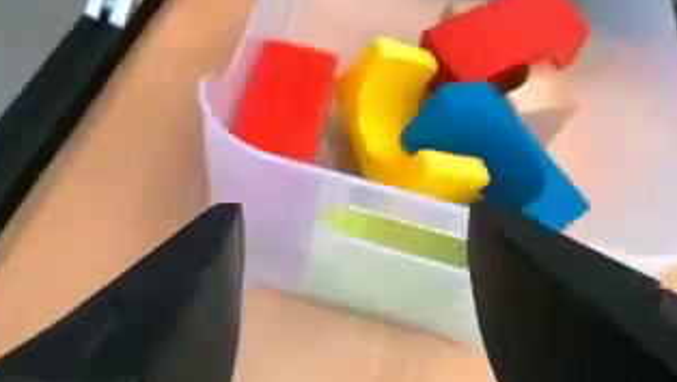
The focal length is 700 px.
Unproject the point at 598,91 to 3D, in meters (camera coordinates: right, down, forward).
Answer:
(0.096, -0.037, 0.265)

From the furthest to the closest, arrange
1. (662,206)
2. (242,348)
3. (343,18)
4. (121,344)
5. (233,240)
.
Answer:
(343,18)
(242,348)
(662,206)
(233,240)
(121,344)

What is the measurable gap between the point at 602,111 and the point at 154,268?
21.7 cm

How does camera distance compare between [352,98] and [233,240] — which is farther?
[352,98]

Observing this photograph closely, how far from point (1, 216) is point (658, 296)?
219 millimetres

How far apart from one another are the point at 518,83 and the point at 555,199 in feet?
0.211

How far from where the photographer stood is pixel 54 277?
229 mm

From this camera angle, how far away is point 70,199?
0.807 ft

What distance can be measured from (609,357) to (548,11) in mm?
231

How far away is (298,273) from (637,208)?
10.4cm

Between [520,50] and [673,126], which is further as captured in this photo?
[520,50]

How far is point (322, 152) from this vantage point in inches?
10.62

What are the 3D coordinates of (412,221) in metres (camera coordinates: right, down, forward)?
(0.019, 0.007, 0.184)

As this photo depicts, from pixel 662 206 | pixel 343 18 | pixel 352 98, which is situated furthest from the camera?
pixel 343 18

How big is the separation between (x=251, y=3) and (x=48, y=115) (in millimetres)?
113

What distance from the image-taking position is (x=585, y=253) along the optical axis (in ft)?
0.291

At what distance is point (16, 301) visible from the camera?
222mm

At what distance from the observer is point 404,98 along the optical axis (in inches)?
10.25

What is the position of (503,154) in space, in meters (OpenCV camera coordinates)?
(0.055, -0.013, 0.243)

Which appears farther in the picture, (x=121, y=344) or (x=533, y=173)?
(x=533, y=173)

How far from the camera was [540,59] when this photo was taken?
0.273 meters

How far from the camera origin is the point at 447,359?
0.242 meters

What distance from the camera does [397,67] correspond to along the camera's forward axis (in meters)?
0.257
